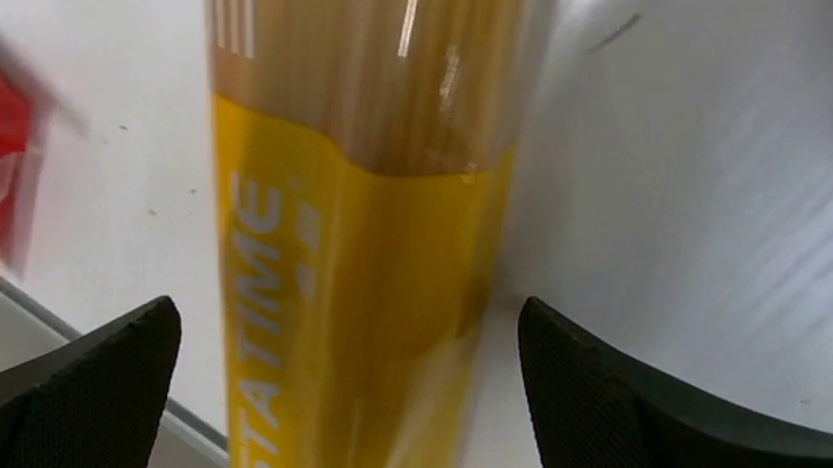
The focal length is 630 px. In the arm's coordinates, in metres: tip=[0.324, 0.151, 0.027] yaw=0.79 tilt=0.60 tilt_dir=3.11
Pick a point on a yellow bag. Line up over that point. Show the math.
Yellow bag: at (355, 378)
Going straight down, the gripper lands at: (345, 309)
Gap right in the picture ≈ 0.011 m
Gap up in the picture ≈ -0.006 m
Picture right, in the arm's axes = (cos(yaw), sin(yaw)) = (cos(0.79), sin(0.79)) = (0.704, 0.710)
Picture up, in the arm's axes = (-sin(yaw), cos(yaw)) = (-0.710, 0.704)
Move = gap right × picture right + gap up × picture up = 0.011 × (0.704, 0.710) + (-0.006) × (-0.710, 0.704) = (0.012, 0.004) m
New position = tip + move = (0.324, 0.151) + (0.012, 0.004) = (0.336, 0.155) m
Distance to move = √(0.012² + 0.004²) = 0.013 m
Lined up already (within 0.02 m)? 0.013 < 0.02, so yes
